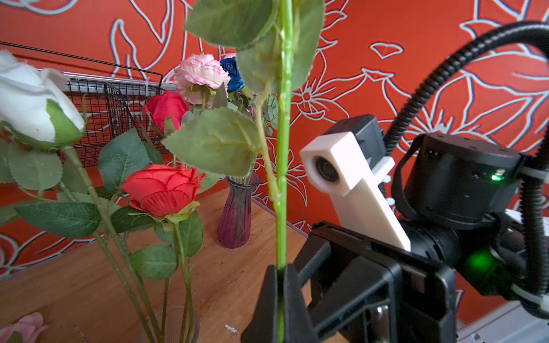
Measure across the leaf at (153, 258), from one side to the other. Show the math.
Real size: about 3.5 cm
Edges: (151, 246), (157, 279)
Size in the image = sqrt((157 - 151)^2 + (279 - 246)^2) = 34 px
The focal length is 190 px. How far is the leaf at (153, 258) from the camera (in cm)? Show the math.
Depth = focal length * real size / size in the image = 190 * 3.5 / 34 = 19.6 cm
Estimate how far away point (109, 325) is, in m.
0.377
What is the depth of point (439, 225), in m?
0.168
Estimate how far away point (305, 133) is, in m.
0.729
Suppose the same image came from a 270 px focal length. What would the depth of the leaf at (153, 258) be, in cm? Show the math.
Depth = focal length * real size / size in the image = 270 * 3.5 / 34 = 27.8 cm
